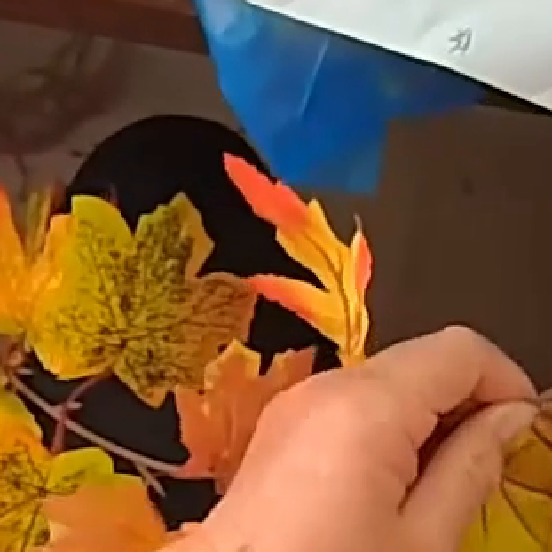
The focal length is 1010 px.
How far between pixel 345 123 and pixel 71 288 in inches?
4.98

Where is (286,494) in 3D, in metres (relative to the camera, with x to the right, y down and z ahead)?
(0.003, 0.064, 0.291)

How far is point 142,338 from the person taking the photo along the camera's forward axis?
42.4 centimetres

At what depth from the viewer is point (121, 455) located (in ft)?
1.378

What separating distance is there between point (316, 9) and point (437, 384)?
118 mm

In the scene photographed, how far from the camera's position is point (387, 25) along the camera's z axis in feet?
1.029

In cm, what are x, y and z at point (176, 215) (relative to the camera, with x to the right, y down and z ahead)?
(-4.1, -2.4, 42.7)

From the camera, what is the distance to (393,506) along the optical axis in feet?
0.945

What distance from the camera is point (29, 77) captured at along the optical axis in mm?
1157

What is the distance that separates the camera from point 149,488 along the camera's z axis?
0.413 metres

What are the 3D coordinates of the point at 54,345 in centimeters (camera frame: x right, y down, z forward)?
(-8.5, 2.7, 39.8)

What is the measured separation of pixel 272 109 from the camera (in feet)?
1.103

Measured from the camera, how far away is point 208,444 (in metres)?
0.390

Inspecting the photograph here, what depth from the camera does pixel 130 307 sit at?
0.417 m
